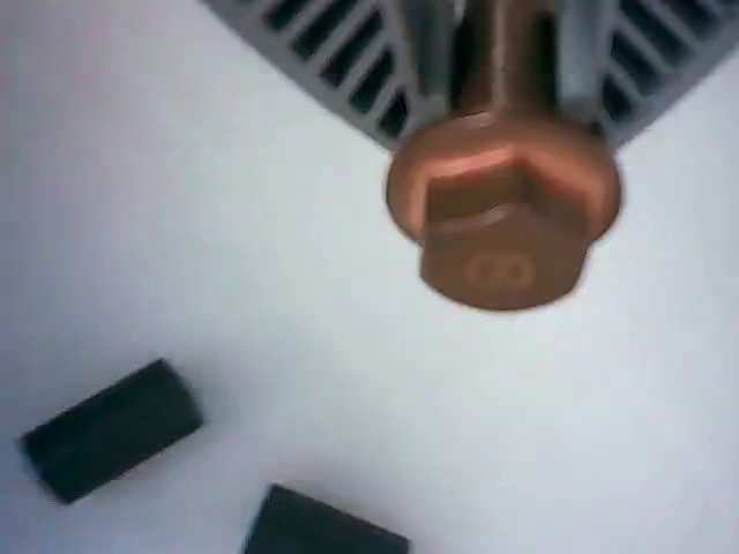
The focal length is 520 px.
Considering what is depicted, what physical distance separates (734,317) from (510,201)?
24.8cm

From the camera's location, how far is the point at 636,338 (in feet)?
0.85

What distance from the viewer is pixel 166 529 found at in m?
0.31

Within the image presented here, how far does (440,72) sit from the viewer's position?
6.8 cm

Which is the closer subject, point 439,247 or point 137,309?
point 439,247

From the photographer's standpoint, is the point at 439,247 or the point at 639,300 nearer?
the point at 439,247

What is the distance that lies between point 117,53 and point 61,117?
0.05 metres

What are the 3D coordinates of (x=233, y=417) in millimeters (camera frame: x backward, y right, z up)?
(-300, -78, -80)

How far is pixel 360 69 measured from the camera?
0.230 feet

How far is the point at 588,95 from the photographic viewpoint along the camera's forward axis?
0.218 feet

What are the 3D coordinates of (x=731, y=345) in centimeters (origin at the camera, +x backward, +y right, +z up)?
(-25.3, 17.5, -3.3)

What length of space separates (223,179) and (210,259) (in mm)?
45

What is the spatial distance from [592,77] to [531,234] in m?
0.02

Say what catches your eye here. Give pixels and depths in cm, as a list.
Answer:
- copper gripped bolt (502,218): 6.2 cm

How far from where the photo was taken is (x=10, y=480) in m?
0.33

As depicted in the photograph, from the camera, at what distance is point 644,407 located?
26.2 centimetres

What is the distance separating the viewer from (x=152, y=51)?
281 millimetres
